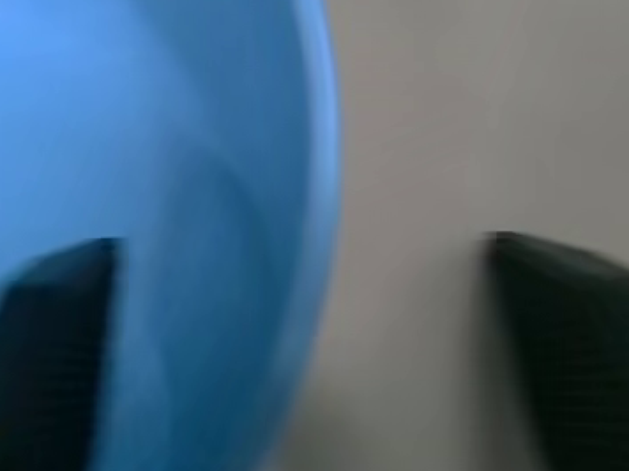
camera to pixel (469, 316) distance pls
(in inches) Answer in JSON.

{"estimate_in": 4.1}

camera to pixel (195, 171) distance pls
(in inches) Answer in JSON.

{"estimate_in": 4.0}

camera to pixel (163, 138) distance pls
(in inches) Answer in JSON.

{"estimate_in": 4.1}

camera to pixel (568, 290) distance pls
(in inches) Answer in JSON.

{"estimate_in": 3.3}

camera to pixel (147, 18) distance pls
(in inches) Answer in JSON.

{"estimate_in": 4.1}

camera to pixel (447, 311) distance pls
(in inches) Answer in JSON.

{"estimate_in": 4.1}

